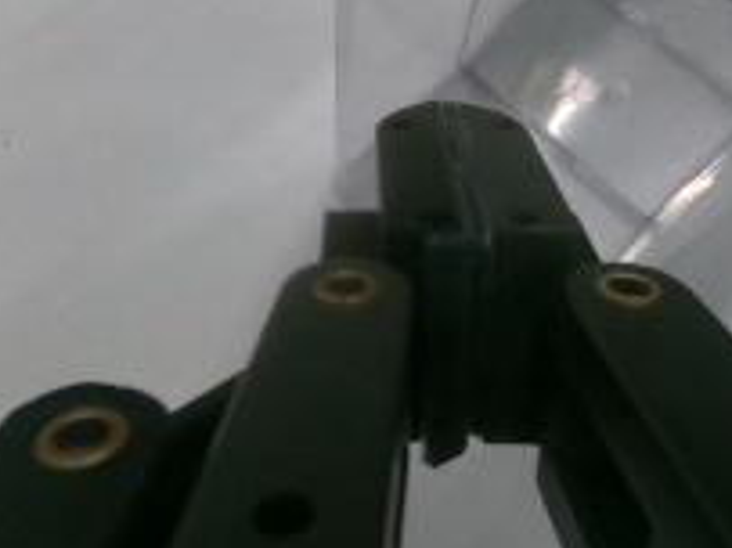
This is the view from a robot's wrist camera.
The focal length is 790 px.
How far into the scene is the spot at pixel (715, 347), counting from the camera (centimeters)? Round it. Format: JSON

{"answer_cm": 7}

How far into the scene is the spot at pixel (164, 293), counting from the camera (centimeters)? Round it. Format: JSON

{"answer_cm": 15}

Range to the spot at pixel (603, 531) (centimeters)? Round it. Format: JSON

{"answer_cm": 8}

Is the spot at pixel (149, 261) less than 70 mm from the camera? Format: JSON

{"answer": false}

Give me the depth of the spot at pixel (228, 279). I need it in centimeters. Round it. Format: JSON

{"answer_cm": 16}

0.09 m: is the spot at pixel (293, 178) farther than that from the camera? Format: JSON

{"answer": true}

